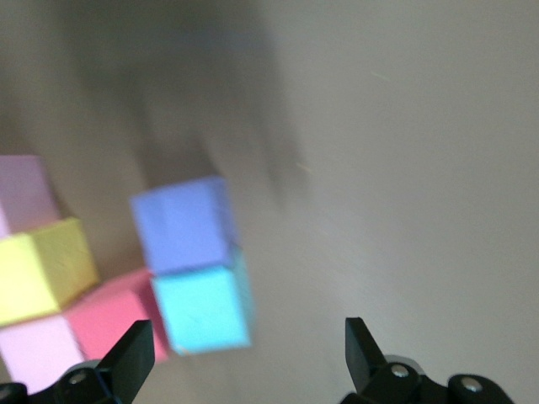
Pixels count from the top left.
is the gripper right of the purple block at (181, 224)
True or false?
True.

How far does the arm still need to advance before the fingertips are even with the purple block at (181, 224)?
5.9 centimetres.

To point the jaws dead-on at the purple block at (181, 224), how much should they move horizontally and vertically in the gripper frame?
4.9 centimetres left; 3.9 centimetres up.

